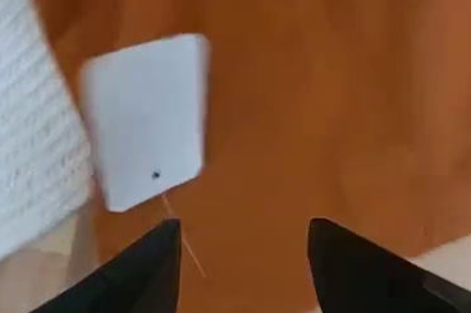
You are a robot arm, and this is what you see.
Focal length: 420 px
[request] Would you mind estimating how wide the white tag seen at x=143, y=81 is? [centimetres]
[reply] Probably around 3.8 centimetres.
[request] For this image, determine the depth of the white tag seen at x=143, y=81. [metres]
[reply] I'd estimate 0.136 metres.
